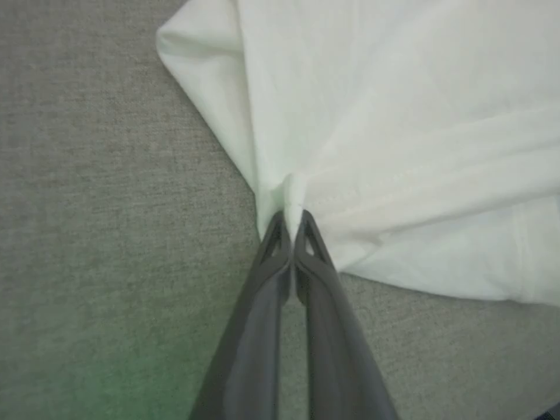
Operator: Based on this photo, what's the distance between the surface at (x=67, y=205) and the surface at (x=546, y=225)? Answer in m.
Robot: 0.228 meters
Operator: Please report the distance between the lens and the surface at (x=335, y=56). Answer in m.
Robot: 0.133 meters
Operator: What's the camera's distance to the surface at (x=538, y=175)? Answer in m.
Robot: 0.155 meters
